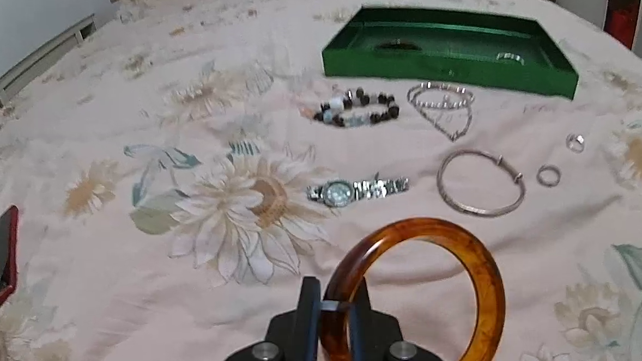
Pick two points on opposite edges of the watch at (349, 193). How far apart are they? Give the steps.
Physical size ~ 7.0 cm
Endpoints: (307, 195), (405, 191)
Size in the image = sqrt((405 - 307)**2 + (195 - 191)**2) = 98 px
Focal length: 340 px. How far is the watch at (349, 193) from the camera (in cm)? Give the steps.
Depth = focal length * physical size / size in the image = 340 * 7.0 / 98 = 24.3 cm
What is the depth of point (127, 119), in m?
0.38
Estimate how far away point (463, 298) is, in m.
0.17
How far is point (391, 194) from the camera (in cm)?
23.6
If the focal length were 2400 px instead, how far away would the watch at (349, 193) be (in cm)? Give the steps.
Depth = focal length * physical size / size in the image = 2400 * 7.0 / 98 = 171.4 cm
